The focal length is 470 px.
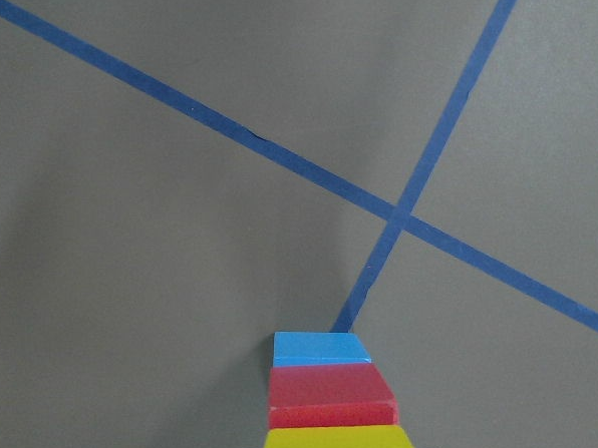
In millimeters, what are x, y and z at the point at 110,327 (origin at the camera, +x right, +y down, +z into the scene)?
(-111, 61, 276)

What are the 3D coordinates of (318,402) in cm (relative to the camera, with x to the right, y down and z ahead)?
(0.8, 7.0, 18.1)

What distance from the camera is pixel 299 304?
0.910 feet

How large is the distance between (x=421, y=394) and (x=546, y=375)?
7.7 centimetres

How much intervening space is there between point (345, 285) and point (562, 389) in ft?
0.485

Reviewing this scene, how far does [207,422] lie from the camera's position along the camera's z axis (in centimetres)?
27.8

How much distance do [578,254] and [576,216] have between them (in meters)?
0.023

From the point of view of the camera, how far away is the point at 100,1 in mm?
270

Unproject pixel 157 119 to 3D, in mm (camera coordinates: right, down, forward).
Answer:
(-83, -61, 273)

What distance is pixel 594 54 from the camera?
27.6 centimetres

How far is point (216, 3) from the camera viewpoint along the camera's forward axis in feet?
0.889

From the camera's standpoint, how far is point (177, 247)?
27.5 cm

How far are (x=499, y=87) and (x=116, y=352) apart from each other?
276 millimetres

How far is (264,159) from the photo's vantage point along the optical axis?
0.275m

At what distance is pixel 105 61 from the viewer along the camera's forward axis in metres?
0.271

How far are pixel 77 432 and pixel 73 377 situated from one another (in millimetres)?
33

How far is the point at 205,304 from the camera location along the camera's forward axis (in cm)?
27.6

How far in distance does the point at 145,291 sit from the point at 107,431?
8.7 cm
